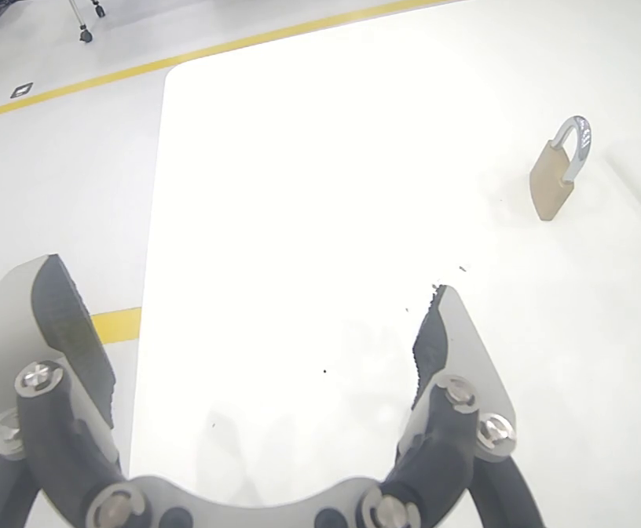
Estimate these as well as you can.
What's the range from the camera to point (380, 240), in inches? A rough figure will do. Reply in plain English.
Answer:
The distance between the lens and point (380, 240) is 11 in.
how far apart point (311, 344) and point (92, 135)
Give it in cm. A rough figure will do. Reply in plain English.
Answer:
A straight line from point (311, 344) to point (92, 135) would be 179 cm long.
